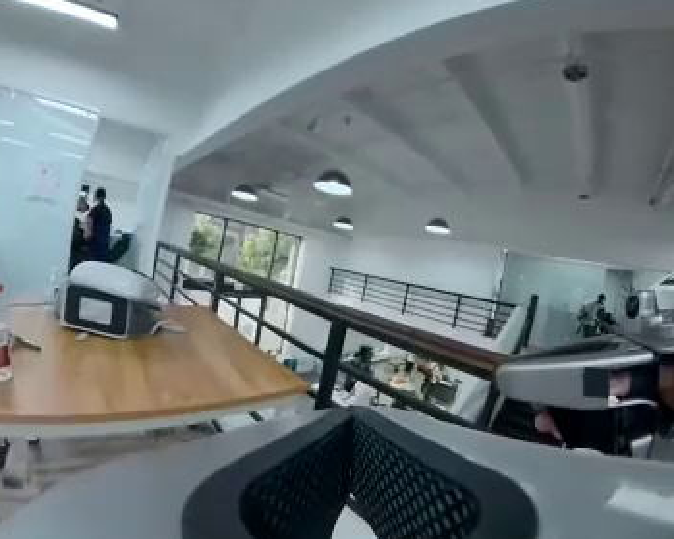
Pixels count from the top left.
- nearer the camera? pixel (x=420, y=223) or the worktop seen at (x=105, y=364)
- The worktop seen at (x=105, y=364).
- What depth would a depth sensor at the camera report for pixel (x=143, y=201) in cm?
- 371 cm.
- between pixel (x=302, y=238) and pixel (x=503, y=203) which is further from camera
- Pixel (x=302, y=238).
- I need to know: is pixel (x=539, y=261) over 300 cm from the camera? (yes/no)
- Yes.
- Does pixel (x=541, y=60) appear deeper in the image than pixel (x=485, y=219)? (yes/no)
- No.
